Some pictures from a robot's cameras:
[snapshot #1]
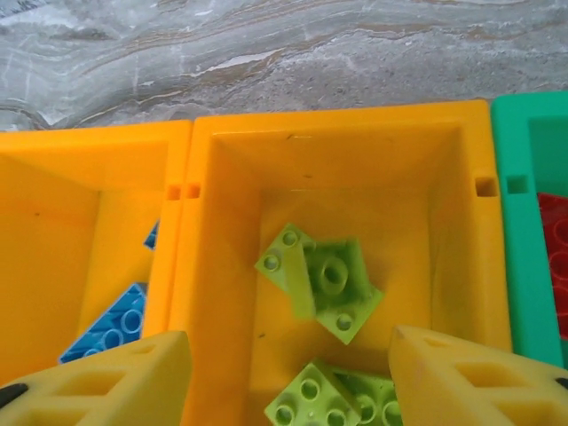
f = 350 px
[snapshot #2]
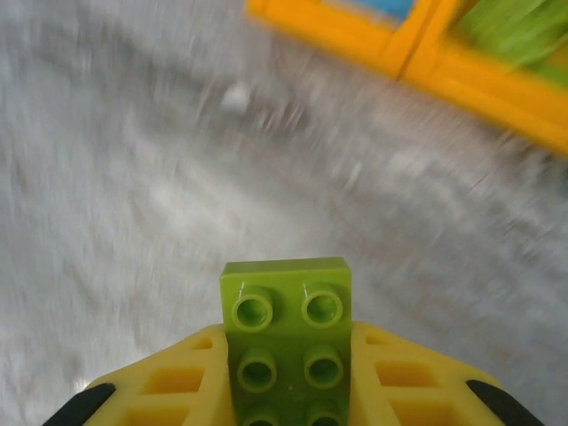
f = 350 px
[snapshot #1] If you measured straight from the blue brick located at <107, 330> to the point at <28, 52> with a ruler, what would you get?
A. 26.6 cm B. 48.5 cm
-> A
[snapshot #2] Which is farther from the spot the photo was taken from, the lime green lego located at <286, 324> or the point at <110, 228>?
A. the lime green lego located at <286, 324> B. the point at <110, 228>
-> B
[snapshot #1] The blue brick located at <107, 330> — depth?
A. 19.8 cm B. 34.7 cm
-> A
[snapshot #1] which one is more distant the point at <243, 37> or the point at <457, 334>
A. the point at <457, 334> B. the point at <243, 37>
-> B
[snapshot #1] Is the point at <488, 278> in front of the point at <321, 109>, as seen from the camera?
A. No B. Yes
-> B
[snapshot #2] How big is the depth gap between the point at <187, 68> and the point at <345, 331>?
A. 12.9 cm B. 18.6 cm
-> B
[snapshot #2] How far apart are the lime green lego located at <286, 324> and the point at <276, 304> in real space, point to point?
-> 0.5 cm
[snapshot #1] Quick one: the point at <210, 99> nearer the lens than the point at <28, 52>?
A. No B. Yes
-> B
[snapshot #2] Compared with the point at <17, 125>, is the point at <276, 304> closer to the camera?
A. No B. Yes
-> B
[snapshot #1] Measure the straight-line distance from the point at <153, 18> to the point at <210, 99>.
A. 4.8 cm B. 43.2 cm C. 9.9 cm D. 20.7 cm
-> C
